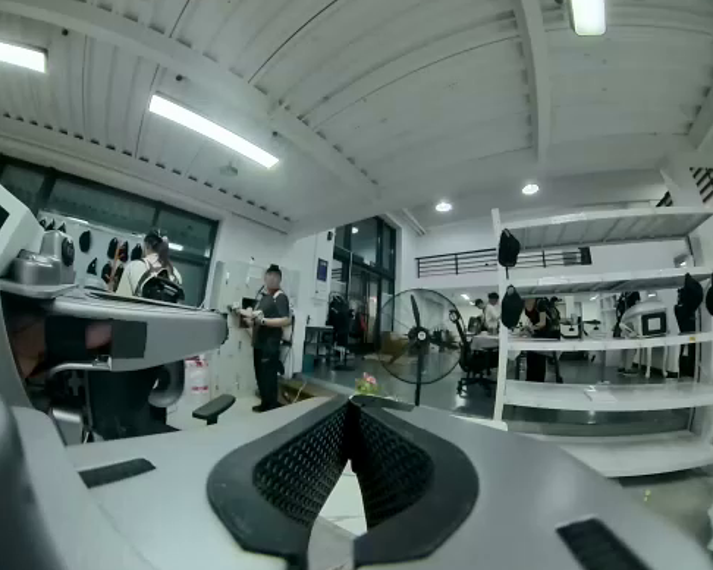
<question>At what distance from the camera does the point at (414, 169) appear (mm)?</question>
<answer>2403 millimeters</answer>
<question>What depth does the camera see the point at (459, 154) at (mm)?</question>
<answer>2061 millimeters</answer>
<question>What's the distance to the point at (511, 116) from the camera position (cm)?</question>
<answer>146.2 centimeters</answer>
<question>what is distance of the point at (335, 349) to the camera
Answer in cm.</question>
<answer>462.1 centimeters</answer>
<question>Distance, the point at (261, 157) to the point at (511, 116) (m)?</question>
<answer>2.263 meters</answer>
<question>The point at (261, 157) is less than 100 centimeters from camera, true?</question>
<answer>nope</answer>
